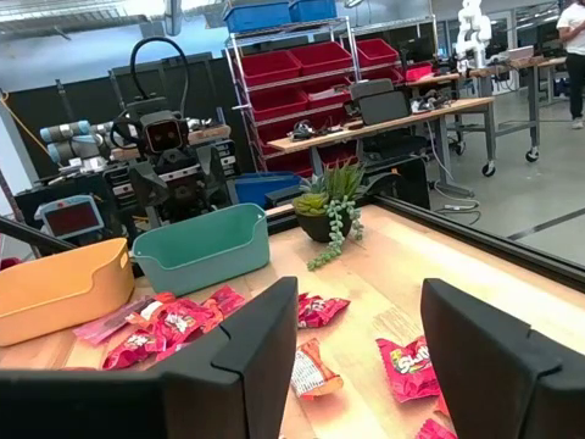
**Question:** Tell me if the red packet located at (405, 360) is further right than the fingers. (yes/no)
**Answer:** yes

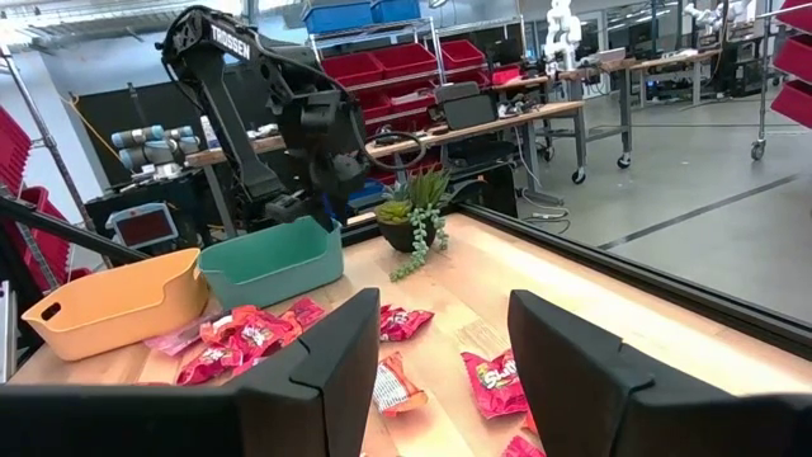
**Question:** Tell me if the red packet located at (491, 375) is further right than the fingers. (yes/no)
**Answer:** yes

